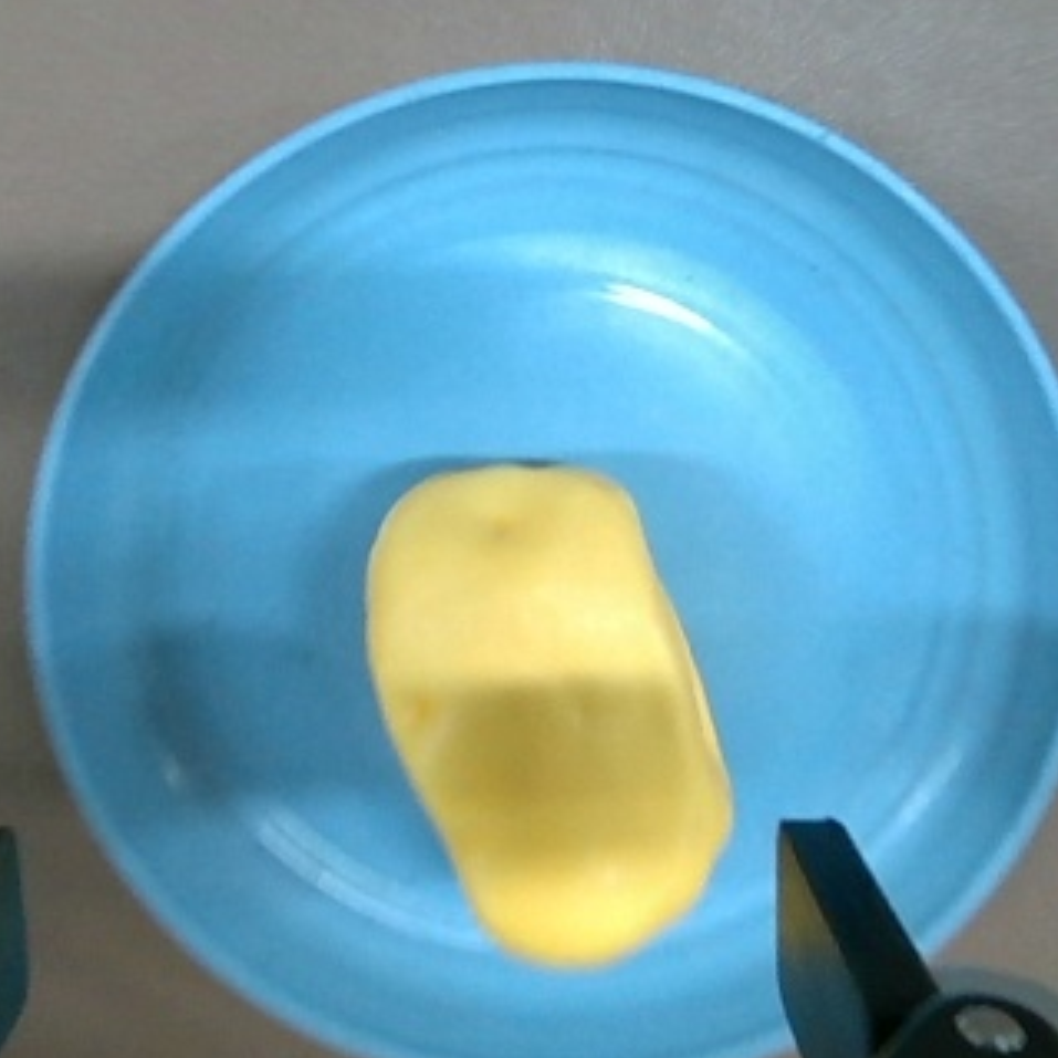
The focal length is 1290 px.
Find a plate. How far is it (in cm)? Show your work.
Position in the image: (635, 273)
Opposite edges: (123, 871), (1001, 280)
Apparent span = √((1001 - 123)² + (871 - 280)²) = 1058 px
True span ≈ 20.1 cm
Depth = focal length · true span / apparent span = 1290 · 20.1 / 1058 = 24.5 cm
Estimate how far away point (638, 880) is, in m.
0.218
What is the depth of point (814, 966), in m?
0.132
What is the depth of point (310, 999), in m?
0.256
